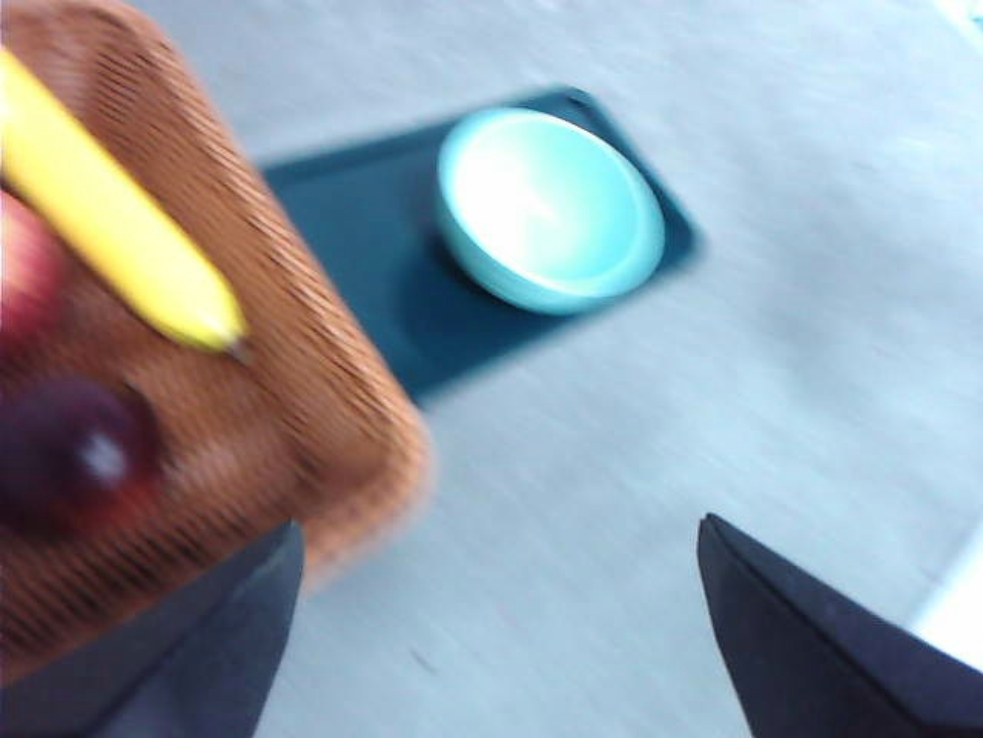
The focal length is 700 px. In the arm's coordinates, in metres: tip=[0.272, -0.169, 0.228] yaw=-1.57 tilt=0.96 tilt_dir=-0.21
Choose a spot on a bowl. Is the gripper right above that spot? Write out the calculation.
Bowl: at (547, 216)
Spot straight below the gripper: (362, 701)
Offset right in the picture ≈ 0.081 m
Offset up in the picture ≈ 0.275 m
Picture right, in the arm's axes = (cos(yaw), sin(yaw)) = (cos(-1.57), sin(-1.57)) = (0.001, -1.000)
Picture up, in the arm's axes = (-sin(yaw), cos(yaw)) = (1.000, 0.001)
Move = offset right × picture right + offset up × picture up = 0.081 × (0.001, -1.000) + 0.275 × (1.000, 0.001) = (0.275, -0.081) m
Target = tip + move = (0.272, -0.169) + (0.275, -0.081) = (0.547, -0.250) m
Length of the move = √(0.275² + (-0.081)²) = 0.287 m
Lined up (within 0.02 m)? 0.287 ≥ 0.02, so no
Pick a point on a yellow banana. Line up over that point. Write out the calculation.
Yellow banana: at (56, 165)
Spot straight below the gripper: (362, 701)
Offset right in the picture ≈ -0.154 m
Offset up in the picture ≈ 0.184 m
Picture right, in the arm's axes = (cos(yaw), sin(yaw)) = (cos(-1.57), sin(-1.57)) = (0.001, -1.000)
Picture up, in the arm's axes = (-sin(yaw), cos(yaw)) = (1.000, 0.001)
Move = offset right × picture right + offset up × picture up = -0.154 × (0.001, -1.000) + 0.184 × (1.000, 0.001) = (0.184, 0.154) m
Target = tip + move = (0.272, -0.169) + (0.184, 0.154) = (0.456, -0.015) m
Length of the move = √(0.184² + 0.154²) = 0.240 m
Lined up already (within 0.02 m)? 0.240 ≥ 0.02, so no
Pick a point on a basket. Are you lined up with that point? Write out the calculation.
Basket: at (304, 434)
Spot straight below the gripper: (362, 701)
Offset right in the picture ≈ -0.040 m
Offset up in the picture ≈ 0.104 m
Picture right, in the arm's axes = (cos(yaw), sin(yaw)) = (cos(-1.57), sin(-1.57)) = (0.001, -1.000)
Picture up, in the arm's axes = (-sin(yaw), cos(yaw)) = (1.000, 0.001)
Move = offset right × picture right + offset up × picture up = -0.040 × (0.001, -1.000) + 0.104 × (1.000, 0.001) = (0.104, 0.040) m
Target = tip + move = (0.272, -0.169) + (0.104, 0.040) = (0.376, -0.129) m
Length of the move = √(0.104² + 0.040²) = 0.111 m
Lined up (within 0.02 m)? 0.111 ≥ 0.02, so no
